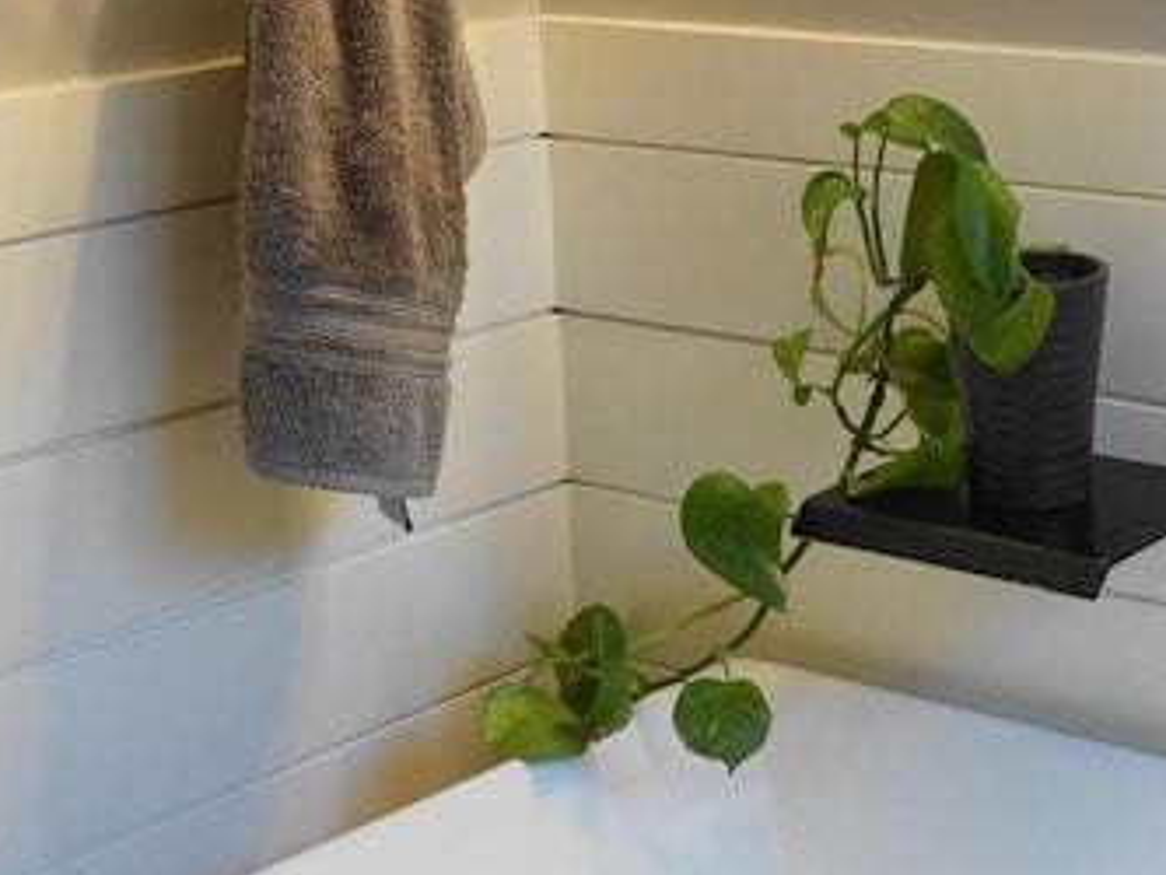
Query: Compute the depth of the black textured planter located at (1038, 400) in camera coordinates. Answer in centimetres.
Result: 150.4 cm
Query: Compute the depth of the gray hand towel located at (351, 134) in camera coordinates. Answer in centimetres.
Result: 151.6 cm
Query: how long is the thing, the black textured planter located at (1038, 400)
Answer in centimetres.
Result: 12.2 cm
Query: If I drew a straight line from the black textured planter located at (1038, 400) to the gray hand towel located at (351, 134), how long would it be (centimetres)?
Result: 33.1 cm
